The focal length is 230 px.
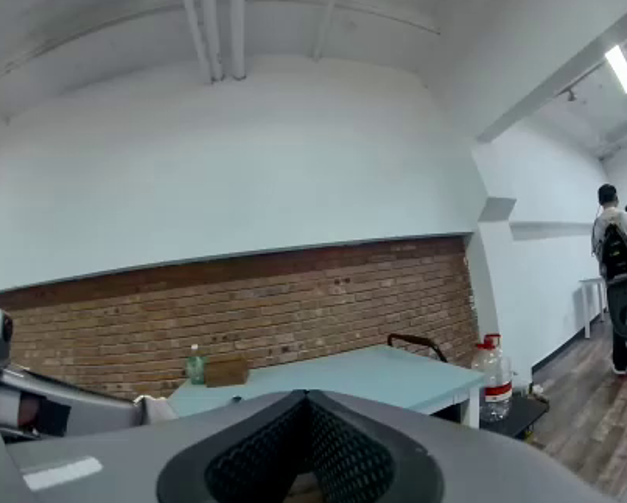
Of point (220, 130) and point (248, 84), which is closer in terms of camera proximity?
point (220, 130)

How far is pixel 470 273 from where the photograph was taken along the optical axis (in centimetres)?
166.2

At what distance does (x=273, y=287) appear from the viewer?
1.332 meters

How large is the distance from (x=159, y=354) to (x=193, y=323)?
0.911 ft

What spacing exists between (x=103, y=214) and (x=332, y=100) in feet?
5.588

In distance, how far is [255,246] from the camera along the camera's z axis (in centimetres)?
123.1

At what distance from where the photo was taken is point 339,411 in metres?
0.080

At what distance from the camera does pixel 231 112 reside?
142.2cm

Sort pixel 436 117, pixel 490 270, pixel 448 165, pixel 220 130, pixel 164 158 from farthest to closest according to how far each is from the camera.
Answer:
pixel 436 117 → pixel 448 165 → pixel 490 270 → pixel 220 130 → pixel 164 158

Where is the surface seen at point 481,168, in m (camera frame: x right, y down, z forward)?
(1.227, -0.629, 1.501)

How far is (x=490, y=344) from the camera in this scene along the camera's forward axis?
3.725ft

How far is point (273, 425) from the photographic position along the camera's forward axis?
0.075 meters

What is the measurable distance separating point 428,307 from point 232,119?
1.828 meters

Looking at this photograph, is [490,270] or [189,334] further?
[490,270]

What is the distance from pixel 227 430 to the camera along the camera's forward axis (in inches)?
2.53

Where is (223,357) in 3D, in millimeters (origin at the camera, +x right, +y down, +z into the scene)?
(-504, 584, 1171)

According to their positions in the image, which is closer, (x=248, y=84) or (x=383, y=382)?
(x=383, y=382)

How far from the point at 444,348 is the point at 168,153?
2.234 metres

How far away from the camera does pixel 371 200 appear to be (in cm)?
145.3

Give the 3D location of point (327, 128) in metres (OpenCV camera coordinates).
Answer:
(0.098, -0.842, 1.534)

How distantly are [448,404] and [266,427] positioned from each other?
0.805 m

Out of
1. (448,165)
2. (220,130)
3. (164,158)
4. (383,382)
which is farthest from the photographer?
(448,165)

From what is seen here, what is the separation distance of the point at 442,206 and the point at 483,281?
0.638 m
